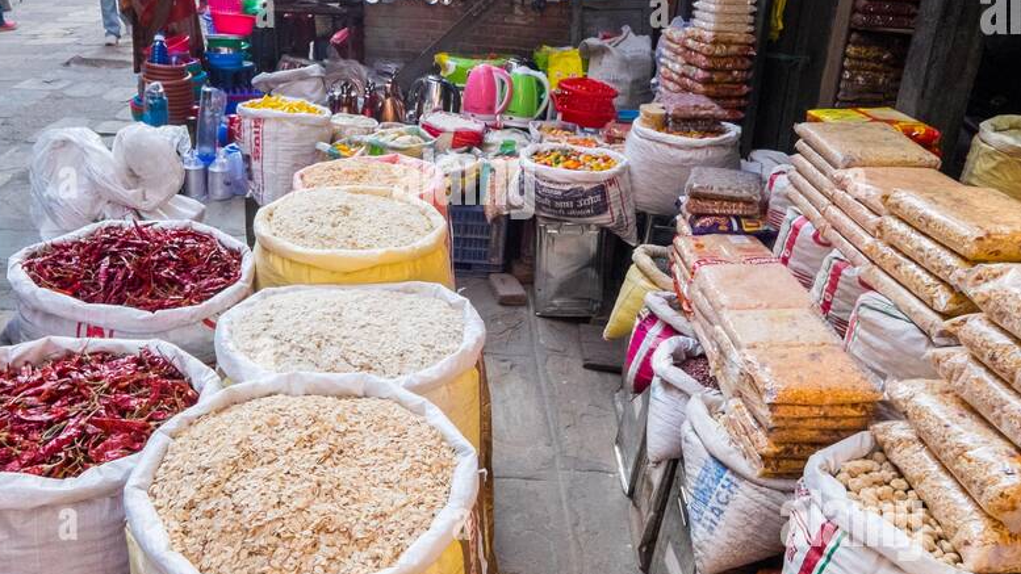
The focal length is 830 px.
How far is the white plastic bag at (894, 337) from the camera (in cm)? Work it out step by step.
Opposite edges: (854, 306), (932, 378)
True size ≈ 31.3 cm
Size in pixels = √((932 − 854)² + (378 − 306)²) = 106 px
Depth = focal length × true size / size in pixels = 830 × 31.3 / 106 = 245.1 cm
